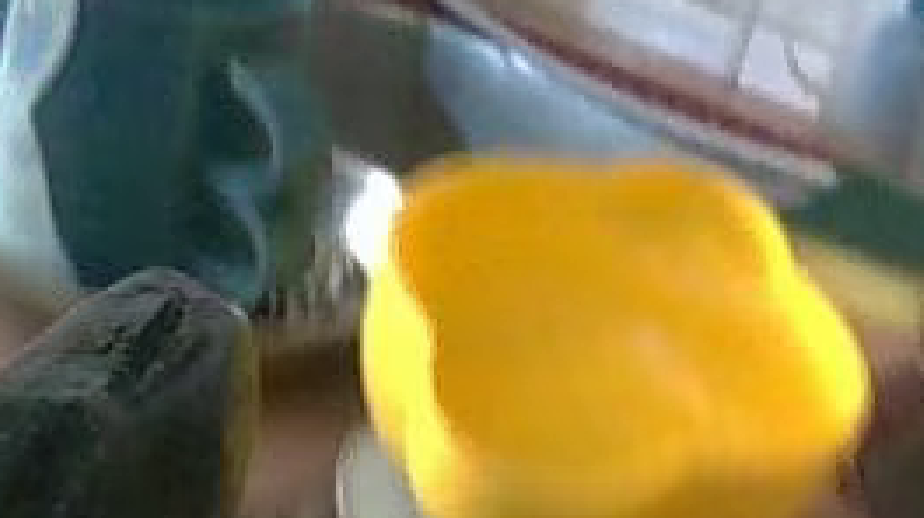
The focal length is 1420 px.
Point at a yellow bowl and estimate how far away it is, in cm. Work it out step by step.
Position in the image: (617, 393)
Endpoints: (364, 372), (865, 385)
Span in pixels = sqrt((865 - 364)^2 + (385 - 372)^2) = 501 px
Real span ≈ 10.1 cm
Depth = focal length * real span / span in pixels = 1420 * 10.1 / 501 = 28.6 cm
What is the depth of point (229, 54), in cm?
31.8
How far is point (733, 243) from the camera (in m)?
0.342
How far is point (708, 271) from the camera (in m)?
0.338
